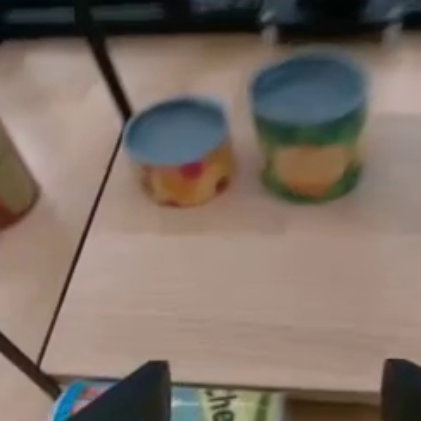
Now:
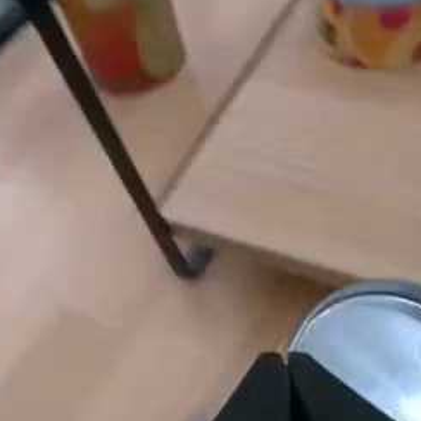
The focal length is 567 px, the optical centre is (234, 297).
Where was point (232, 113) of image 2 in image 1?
[85, 249]
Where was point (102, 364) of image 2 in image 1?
out of view
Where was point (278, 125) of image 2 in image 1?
[124, 254]
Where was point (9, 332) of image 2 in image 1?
out of view
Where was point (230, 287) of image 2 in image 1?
hidden
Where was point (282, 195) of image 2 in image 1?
[134, 314]
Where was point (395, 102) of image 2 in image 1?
[212, 222]
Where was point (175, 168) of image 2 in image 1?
[48, 294]
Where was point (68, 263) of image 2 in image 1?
out of view
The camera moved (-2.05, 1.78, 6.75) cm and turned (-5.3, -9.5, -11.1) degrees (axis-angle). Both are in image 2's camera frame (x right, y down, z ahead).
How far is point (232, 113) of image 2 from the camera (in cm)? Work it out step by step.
In image 1: (85, 249)
Lens distortion: small
Without the rotation = (85, 249) rotated by (5.3, 9.5, 11.1) degrees = (197, 179)
Disparity in y = 179 − 113 = 66 px
Pixels from centre = 179 − 297 = -118 px
Depth = (focal length × move down − pixels from centre × move ahead) ÷ disparity = (567 × 1.78 − (-118) × 6.75) ÷ 66 = (1009.26 − (-796.5)) ÷ 66 = 1805.76 ÷ 66 = 27.4 cm
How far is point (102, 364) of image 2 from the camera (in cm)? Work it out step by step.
In image 1: out of view, so can't triangulate
Estimated depth ≈ 25.7 cm
